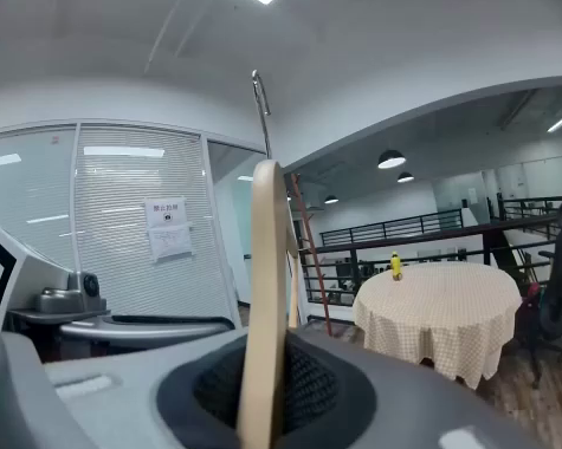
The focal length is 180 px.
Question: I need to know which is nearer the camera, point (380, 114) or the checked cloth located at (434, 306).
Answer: the checked cloth located at (434, 306)

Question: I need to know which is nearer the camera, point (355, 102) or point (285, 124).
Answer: point (355, 102)

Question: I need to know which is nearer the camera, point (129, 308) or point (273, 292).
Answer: point (273, 292)

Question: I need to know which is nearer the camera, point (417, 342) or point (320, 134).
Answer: point (417, 342)

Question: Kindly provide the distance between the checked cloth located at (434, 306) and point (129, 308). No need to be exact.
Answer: roughly 6 ft

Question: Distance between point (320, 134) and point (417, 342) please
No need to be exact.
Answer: roughly 7 ft

